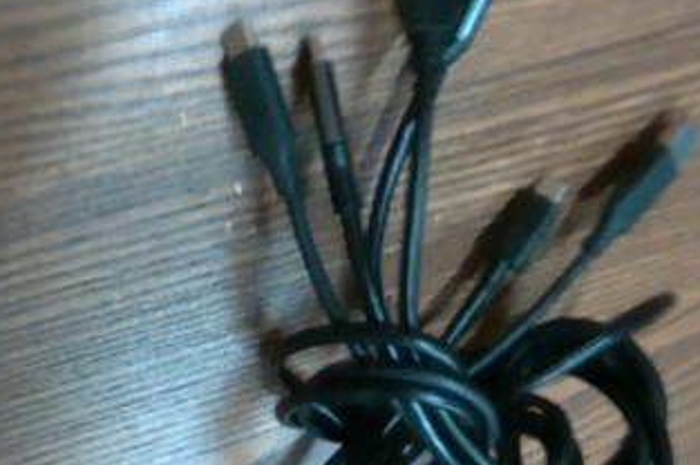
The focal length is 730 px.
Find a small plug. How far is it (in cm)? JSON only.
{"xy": [253, 81], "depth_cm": 16.9}
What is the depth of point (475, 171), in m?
0.208
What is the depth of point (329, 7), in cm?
17.7
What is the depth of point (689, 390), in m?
0.274
